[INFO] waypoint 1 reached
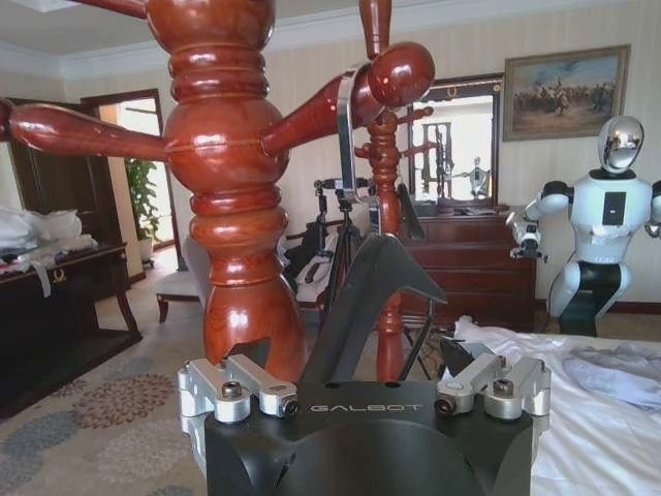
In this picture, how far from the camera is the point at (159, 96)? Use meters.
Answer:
3.89 meters.
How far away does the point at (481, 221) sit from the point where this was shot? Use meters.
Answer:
2.97 meters.
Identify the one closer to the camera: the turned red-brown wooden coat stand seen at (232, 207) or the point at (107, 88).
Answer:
The turned red-brown wooden coat stand seen at (232, 207).
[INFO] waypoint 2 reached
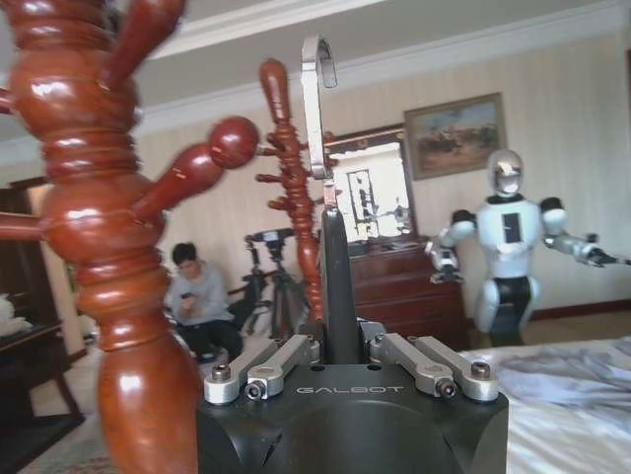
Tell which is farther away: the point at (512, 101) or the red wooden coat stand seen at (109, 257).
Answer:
The point at (512, 101).
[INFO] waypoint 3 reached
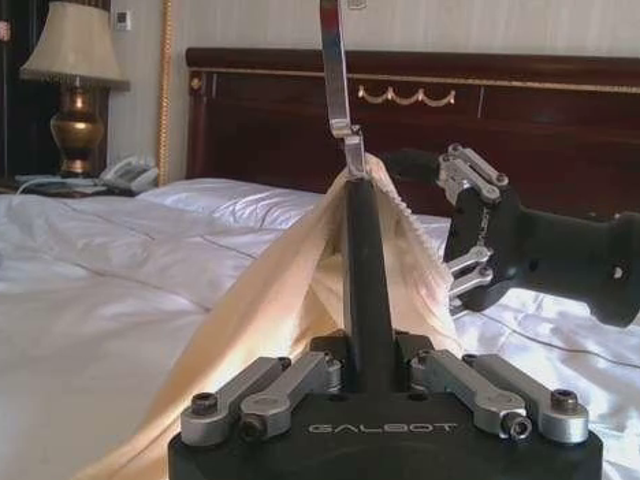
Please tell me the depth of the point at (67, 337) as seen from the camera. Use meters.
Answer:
0.75 meters.
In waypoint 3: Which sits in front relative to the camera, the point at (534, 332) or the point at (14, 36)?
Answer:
The point at (534, 332).
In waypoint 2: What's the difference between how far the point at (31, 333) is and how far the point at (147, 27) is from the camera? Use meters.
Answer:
2.43 meters.
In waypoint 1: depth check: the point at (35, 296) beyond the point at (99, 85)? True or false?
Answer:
False.
